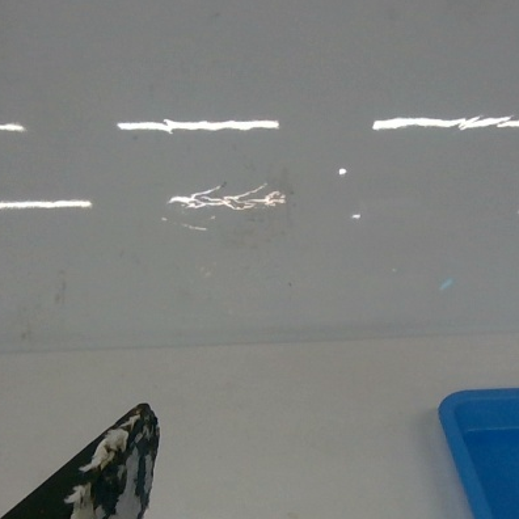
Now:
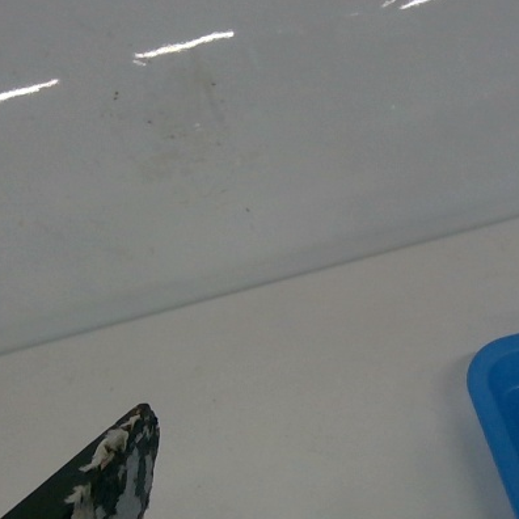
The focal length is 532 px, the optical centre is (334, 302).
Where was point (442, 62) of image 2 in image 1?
[447, 214]
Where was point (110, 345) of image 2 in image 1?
[157, 360]
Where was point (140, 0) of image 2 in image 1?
[263, 131]
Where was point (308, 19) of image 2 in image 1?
[366, 167]
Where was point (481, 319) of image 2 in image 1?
[451, 388]
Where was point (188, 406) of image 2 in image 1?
[217, 408]
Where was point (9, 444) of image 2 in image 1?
[62, 411]
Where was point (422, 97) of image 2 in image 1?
[430, 234]
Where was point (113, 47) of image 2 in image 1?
[235, 154]
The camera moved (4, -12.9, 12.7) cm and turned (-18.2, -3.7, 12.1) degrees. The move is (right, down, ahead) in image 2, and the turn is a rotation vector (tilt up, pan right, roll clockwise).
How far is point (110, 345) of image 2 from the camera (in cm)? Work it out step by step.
In image 1: (157, 360)
Lens distortion: small
With the camera's turn undone = (157, 360) rotated by (18.2, 3.7, -12.1) degrees = (192, 223)
Shift in y = 223 - 345 = -122 px
Pixels from centre = 223 - 302 = -79 px
Depth = (focal length · move down - pixels from centre · move ahead) / shift = (532 · (-12.9) - (-79) · 12.7) / (-122) = (-6862.8 - (-1003.3)) / (-122) = -5859.5 / (-122) = 48.0 cm
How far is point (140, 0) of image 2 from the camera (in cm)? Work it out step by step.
In image 1: (263, 131)
Lens distortion: too large to triangulate
Depth by eye ≈ 38.4 cm
